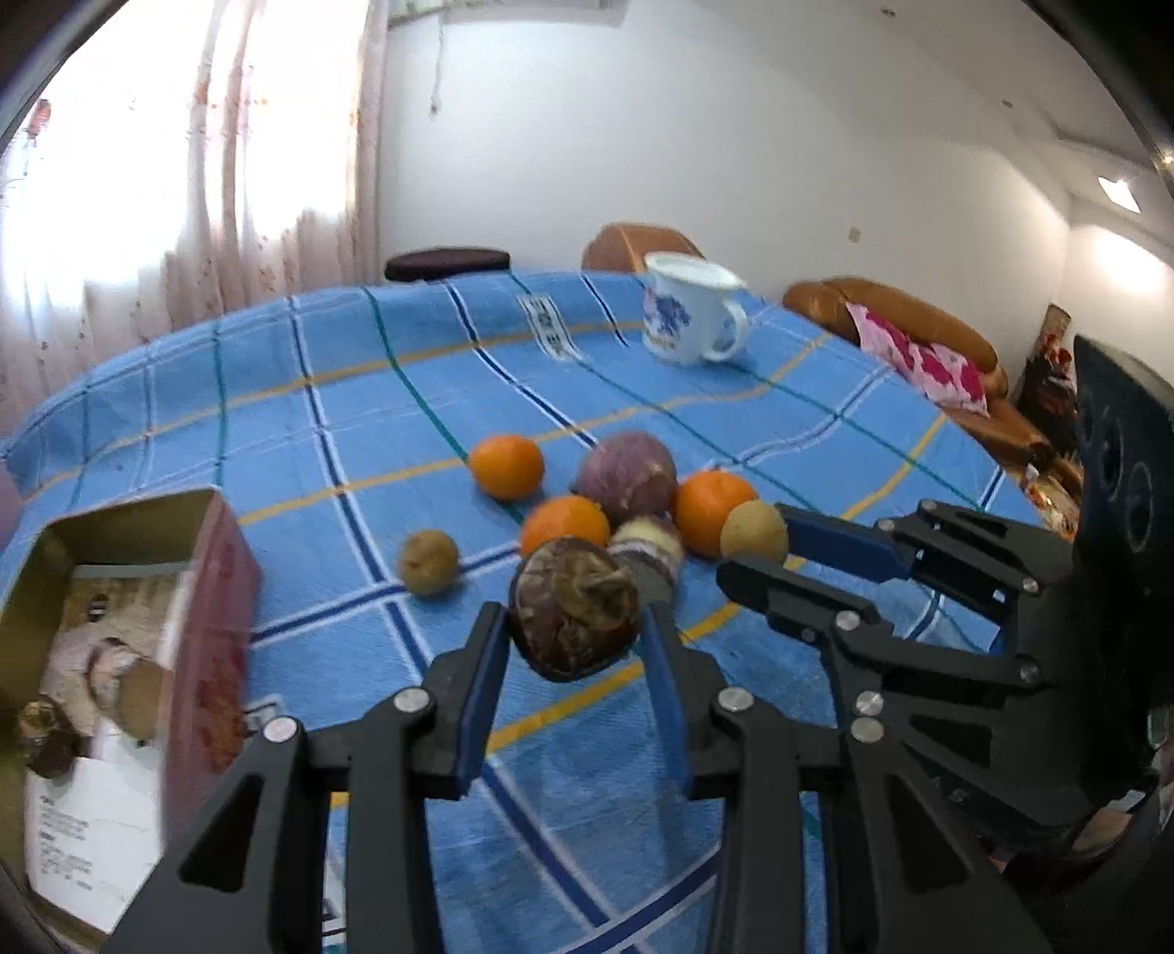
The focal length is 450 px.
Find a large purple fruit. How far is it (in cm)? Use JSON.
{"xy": [626, 478], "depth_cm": 19.7}
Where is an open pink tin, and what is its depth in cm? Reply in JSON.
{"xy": [213, 610], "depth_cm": 12.2}
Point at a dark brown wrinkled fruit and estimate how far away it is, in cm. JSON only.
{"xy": [574, 618], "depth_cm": 11.0}
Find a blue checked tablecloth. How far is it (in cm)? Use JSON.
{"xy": [353, 434], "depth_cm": 27.1}
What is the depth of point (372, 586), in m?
0.180
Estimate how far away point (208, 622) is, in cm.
11.5
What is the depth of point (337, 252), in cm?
161.8
